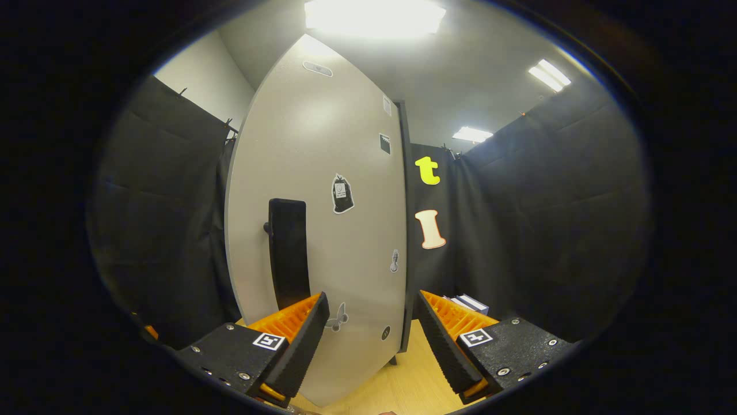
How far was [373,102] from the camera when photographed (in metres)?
0.326

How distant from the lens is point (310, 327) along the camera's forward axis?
95 millimetres

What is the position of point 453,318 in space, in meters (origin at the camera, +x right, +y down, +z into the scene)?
(0.056, 0.080, 0.093)

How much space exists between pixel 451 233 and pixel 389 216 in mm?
985

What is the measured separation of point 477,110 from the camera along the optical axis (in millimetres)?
2043

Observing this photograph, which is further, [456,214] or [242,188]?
[456,214]

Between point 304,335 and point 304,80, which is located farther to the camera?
point 304,80

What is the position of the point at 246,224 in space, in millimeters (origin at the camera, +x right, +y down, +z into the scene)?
(-99, 12, 124)

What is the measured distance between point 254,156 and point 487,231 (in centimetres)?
121.9

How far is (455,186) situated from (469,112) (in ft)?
6.309

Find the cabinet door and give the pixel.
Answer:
(322, 230)

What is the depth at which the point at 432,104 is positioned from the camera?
6.996 ft

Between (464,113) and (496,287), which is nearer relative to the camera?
(496,287)

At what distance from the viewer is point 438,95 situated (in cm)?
191.3

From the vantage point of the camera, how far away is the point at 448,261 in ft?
3.594

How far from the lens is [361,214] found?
0.270 metres

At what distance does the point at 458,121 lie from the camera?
2.426 metres

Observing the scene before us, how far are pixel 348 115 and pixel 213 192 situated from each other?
117.2 cm
